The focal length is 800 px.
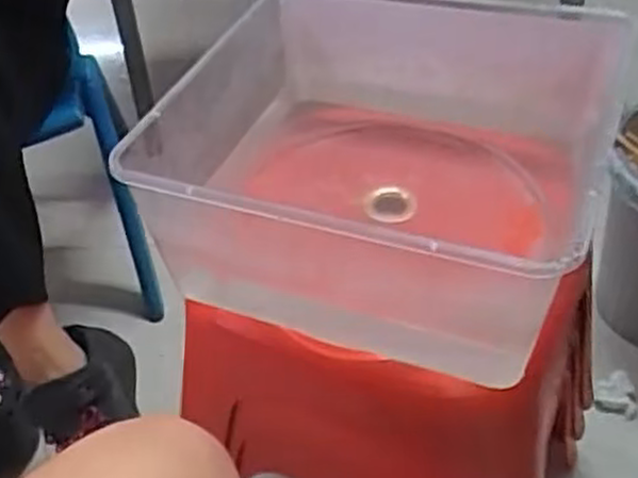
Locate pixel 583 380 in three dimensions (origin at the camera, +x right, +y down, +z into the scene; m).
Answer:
(0.269, 0.146, 0.869)

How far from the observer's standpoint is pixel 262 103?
28.22 inches

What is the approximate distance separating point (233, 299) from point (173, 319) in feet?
2.01

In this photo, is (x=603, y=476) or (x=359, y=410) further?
(x=603, y=476)

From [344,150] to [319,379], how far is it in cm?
19.7

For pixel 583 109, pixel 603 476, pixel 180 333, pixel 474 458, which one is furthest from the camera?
pixel 180 333

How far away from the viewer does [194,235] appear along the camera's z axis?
0.54m

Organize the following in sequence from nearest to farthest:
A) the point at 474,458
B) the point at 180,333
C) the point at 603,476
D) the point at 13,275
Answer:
1. the point at 474,458
2. the point at 13,275
3. the point at 603,476
4. the point at 180,333

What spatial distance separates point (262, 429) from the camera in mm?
682

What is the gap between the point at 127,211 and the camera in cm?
109.5

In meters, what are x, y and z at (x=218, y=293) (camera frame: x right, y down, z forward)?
(-0.074, 0.040, 0.588)

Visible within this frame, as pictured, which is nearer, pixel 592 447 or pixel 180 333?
pixel 592 447

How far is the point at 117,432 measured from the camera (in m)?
0.42

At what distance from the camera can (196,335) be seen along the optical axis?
0.66 metres

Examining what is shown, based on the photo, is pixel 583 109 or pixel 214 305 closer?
pixel 214 305

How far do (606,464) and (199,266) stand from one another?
0.66 meters

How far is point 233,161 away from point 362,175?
0.11m

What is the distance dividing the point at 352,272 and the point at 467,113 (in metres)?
0.27

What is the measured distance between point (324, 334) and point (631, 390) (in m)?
0.63

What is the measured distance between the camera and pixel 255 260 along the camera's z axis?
0.54 m

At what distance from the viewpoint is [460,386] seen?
1.799ft

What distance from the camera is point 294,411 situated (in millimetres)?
652

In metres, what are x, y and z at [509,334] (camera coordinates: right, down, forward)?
(0.112, 0.057, 0.499)
